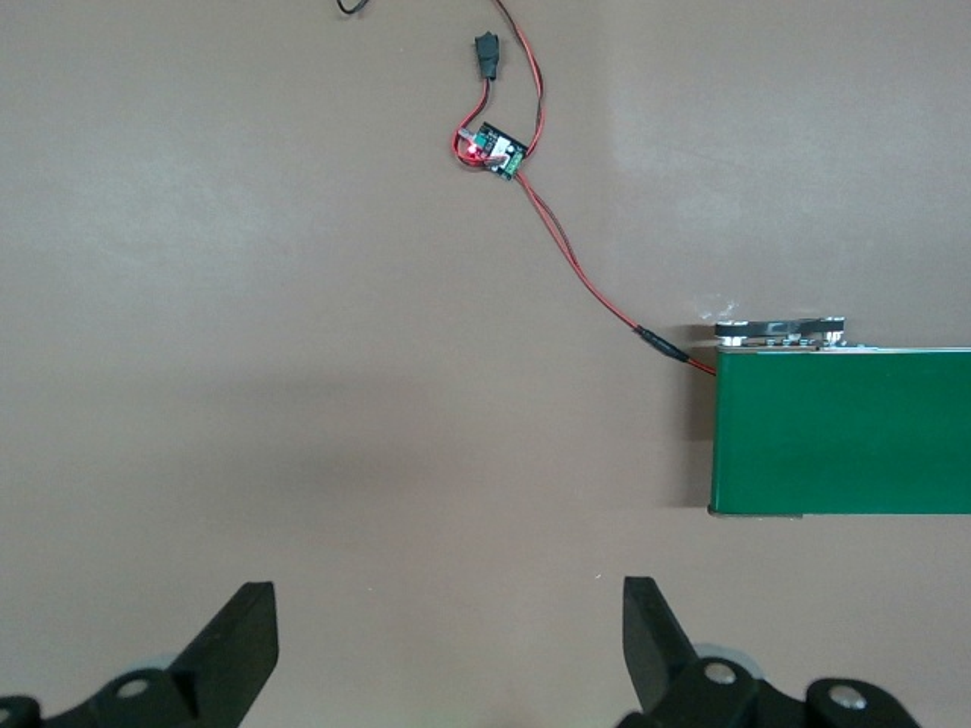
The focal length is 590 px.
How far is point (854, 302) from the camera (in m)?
0.563
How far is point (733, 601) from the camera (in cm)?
62.3
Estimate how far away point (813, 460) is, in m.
0.521
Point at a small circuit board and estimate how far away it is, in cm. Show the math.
Pixel: (493, 143)
Edge pixels: (475, 138), (520, 165)
Apparent span = √((520 − 475)² + (165 − 138)²) = 52 px
Real span ≈ 4.8 cm
Depth = focal length × real span ÷ apparent span = 590 × 4.8 ÷ 52 = 54.5 cm
